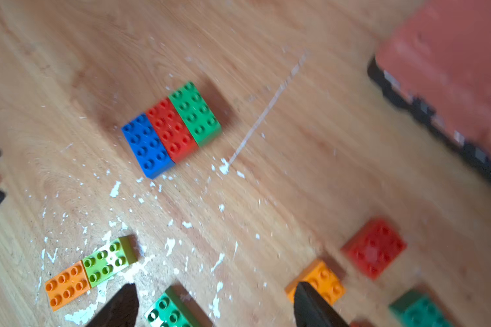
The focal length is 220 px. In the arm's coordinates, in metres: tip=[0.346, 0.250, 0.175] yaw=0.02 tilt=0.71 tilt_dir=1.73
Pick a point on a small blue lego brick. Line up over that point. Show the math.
Small blue lego brick: pixel (149, 151)
Where the gripper would land: (233, 254)
Error right in the image ≈ -0.088 m
Error up in the image ≈ 0.102 m
Image right, in the arm's axes = (cos(yaw), sin(yaw)) = (cos(0.02), sin(0.02)) = (1.000, 0.020)
Image up, in the arm's axes = (-sin(yaw), cos(yaw)) = (-0.020, 1.000)
Move = error right × image right + error up × image up = -0.088 × (1.000, 0.020) + 0.102 × (-0.020, 1.000) = (-0.090, 0.100) m
Goal = tip + move = (0.346, 0.250) + (-0.090, 0.100) = (0.256, 0.350) m
Distance to move = √((-0.090)² + 0.100²) = 0.135 m
Lined up before the move (within 0.02 m)? 0.135 ≥ 0.02, so no
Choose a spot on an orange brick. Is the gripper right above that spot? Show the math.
Orange brick: pixel (69, 284)
Where the gripper would land: (233, 254)
Error right in the image ≈ -0.183 m
Error up in the image ≈ -0.032 m
Image right, in the arm's axes = (cos(yaw), sin(yaw)) = (cos(0.02), sin(0.02)) = (1.000, 0.020)
Image up, in the arm's axes = (-sin(yaw), cos(yaw)) = (-0.020, 1.000)
Move = error right × image right + error up × image up = -0.183 × (1.000, 0.020) + (-0.032) × (-0.020, 1.000) = (-0.182, -0.036) m
Goal = tip + move = (0.346, 0.250) + (-0.182, -0.036) = (0.164, 0.214) m
Distance to move = √((-0.182)² + (-0.036)²) = 0.186 m
Lined up (within 0.02 m)? 0.186 ≥ 0.02, so no
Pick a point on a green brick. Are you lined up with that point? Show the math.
Green brick: pixel (415, 310)
Where the gripper would land: (233, 254)
Error right in the image ≈ 0.167 m
Error up in the image ≈ -0.041 m
Image right, in the arm's axes = (cos(yaw), sin(yaw)) = (cos(0.02), sin(0.02)) = (1.000, 0.020)
Image up, in the arm's axes = (-sin(yaw), cos(yaw)) = (-0.020, 1.000)
Move = error right × image right + error up × image up = 0.167 × (1.000, 0.020) + (-0.041) × (-0.020, 1.000) = (0.168, -0.038) m
Goal = tip + move = (0.346, 0.250) + (0.168, -0.038) = (0.514, 0.212) m
Distance to move = √(0.168² + (-0.038)²) = 0.172 m
Lined up (within 0.02 m)? 0.172 ≥ 0.02, so no
